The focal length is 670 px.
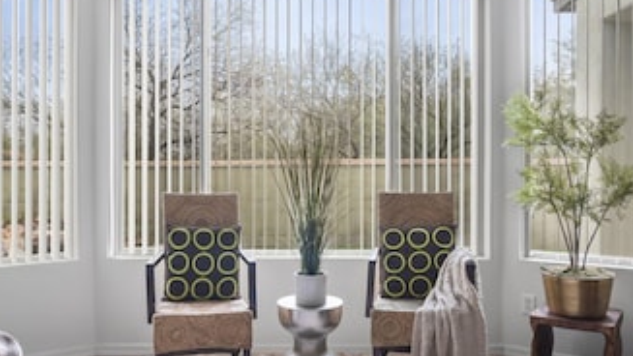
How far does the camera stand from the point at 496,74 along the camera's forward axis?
448 cm

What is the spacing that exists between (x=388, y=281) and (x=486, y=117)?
1.34 m

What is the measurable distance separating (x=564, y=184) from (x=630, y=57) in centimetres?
93

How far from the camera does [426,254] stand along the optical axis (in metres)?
4.03

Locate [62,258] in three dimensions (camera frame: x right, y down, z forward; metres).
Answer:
(-1.67, 0.53, 4.33)

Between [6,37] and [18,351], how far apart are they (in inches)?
93.3

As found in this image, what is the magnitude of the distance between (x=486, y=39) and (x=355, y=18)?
89 centimetres

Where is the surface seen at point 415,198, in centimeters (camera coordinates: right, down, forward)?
(60, 12, 414)

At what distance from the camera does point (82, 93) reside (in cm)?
437

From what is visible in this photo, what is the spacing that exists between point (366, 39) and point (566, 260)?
6.30ft

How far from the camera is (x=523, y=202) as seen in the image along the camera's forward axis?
3.82m

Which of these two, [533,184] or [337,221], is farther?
[337,221]

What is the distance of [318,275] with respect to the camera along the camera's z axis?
11.8ft

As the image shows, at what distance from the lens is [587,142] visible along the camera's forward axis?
377 centimetres

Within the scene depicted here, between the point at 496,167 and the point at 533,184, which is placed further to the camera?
the point at 496,167

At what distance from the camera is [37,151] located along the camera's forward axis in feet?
13.9

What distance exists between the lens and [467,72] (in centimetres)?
452

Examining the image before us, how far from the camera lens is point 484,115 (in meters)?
4.51

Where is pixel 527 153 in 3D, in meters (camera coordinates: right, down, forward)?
(1.35, -0.16, 4.33)

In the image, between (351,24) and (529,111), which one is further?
(351,24)

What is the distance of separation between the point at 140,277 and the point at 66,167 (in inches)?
34.5
